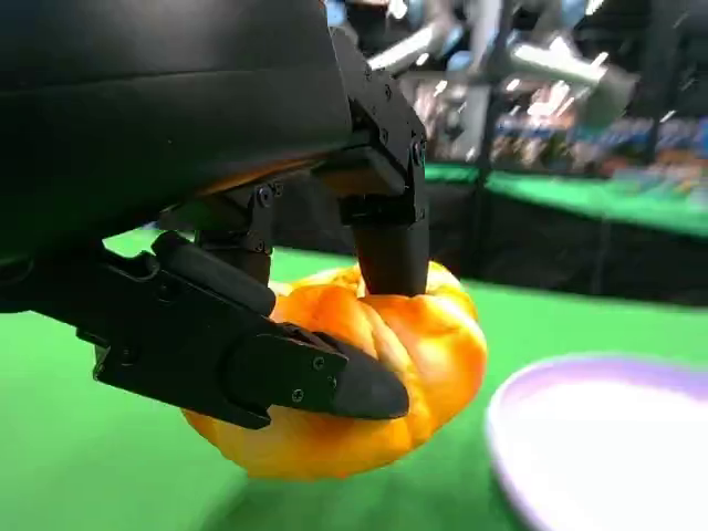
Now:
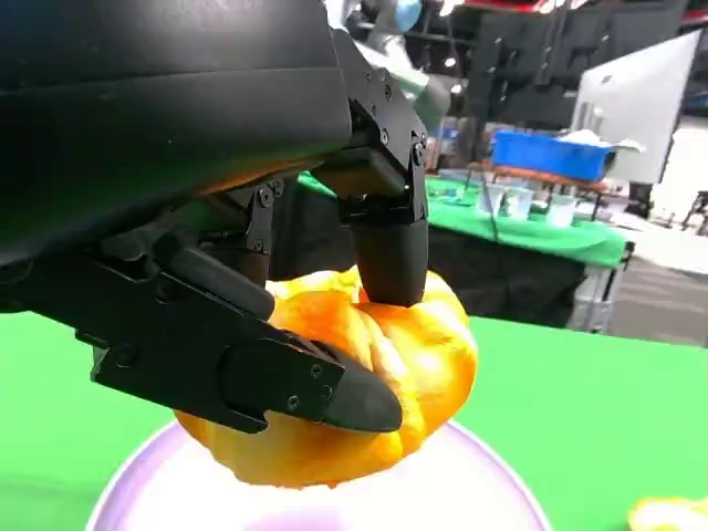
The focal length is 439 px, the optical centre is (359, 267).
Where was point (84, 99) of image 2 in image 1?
on the gripper
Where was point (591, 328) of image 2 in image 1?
out of view
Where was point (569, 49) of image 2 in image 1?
out of view
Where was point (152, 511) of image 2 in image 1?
[516, 456]
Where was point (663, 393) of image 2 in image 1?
out of view
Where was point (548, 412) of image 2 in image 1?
out of view
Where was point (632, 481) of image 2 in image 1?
out of view
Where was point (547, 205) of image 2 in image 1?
out of view
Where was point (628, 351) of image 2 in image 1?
out of view
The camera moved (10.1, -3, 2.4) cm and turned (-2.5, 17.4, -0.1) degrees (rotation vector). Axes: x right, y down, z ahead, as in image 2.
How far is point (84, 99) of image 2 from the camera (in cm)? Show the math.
Match in image 1: it moves with the camera, so can't triangulate
Depth ≈ 5.3 cm
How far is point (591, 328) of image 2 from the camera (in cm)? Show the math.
Match in image 1: out of view, so can't triangulate
Depth ≈ 98.6 cm
